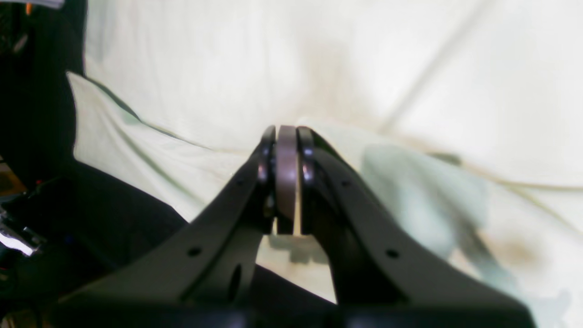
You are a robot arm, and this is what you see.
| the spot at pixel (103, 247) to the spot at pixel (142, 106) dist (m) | 0.254 |
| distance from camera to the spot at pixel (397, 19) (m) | 0.151 |
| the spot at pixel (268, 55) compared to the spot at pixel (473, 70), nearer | spot at pixel (473, 70) |
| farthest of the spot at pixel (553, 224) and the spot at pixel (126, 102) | spot at pixel (126, 102) |
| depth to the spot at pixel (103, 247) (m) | 0.392 |
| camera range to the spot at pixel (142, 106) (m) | 0.294 |
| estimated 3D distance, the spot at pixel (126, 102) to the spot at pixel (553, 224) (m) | 0.402 |
